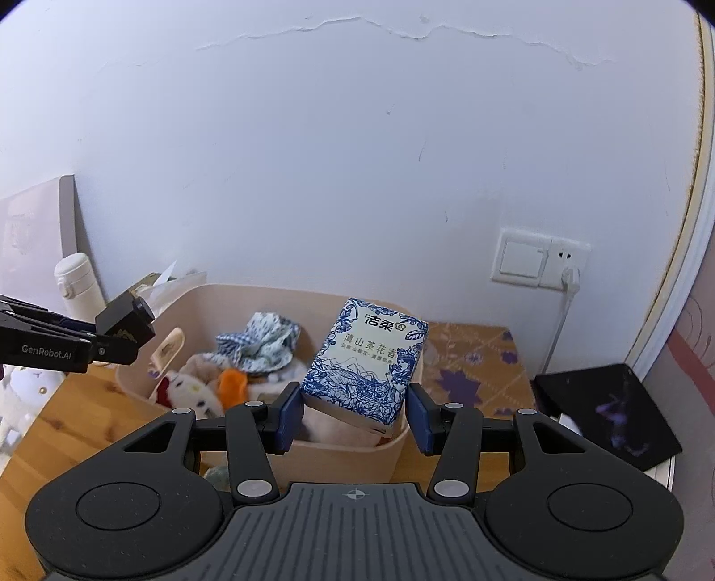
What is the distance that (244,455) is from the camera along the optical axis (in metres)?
0.064

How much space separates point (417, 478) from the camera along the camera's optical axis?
259 millimetres

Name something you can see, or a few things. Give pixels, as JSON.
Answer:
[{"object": "blue-and-white tissue pack", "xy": [366, 362]}, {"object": "blue-and-white patterned cloth", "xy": [264, 339]}]

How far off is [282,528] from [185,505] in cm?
2.3

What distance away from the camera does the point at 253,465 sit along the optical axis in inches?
2.38

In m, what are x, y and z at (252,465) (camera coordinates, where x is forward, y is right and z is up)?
(0.061, -0.027, -0.042)

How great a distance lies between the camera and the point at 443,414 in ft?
0.309

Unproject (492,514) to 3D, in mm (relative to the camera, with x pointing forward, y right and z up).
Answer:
(42, 30, -46)

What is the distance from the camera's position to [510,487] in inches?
1.91

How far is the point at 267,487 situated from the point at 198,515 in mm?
19

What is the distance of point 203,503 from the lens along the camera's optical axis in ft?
0.143

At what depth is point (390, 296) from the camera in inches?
19.67

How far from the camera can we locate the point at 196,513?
4.0 cm

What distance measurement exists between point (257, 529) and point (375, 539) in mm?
24
